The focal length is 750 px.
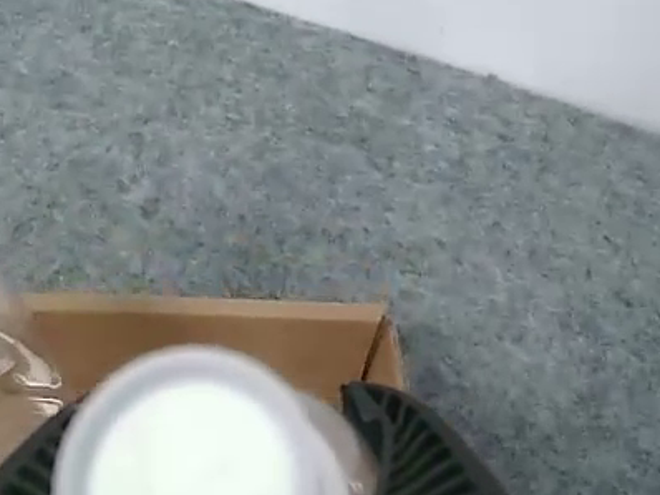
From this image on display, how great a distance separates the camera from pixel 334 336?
0.585 ft

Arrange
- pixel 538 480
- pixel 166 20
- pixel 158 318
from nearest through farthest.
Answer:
pixel 158 318, pixel 538 480, pixel 166 20

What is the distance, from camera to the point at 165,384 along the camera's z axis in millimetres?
97

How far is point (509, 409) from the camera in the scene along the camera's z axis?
223mm

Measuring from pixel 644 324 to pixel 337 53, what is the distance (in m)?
0.15

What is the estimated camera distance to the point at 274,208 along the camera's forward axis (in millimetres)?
251

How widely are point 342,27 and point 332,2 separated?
0.01 metres

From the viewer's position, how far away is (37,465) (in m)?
0.10

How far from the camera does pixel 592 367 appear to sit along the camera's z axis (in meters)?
0.23

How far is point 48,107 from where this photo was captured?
26.5cm

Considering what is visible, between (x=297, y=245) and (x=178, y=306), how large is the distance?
0.08m

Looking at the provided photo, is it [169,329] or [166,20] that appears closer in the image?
[169,329]

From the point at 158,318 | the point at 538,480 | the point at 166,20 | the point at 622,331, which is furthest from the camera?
the point at 166,20

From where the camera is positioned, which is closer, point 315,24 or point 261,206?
point 261,206

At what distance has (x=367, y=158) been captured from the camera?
265 millimetres

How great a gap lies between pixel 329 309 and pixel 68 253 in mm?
104

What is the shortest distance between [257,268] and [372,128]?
71 mm

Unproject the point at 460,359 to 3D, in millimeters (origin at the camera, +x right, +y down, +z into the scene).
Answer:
(39, 34, 229)

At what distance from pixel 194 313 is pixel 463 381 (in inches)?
3.66

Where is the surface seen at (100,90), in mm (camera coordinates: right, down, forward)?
(-84, -58, 270)

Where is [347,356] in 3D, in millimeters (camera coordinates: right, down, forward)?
(4, 27, 184)

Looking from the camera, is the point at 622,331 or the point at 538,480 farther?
the point at 622,331

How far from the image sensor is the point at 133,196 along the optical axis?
248mm
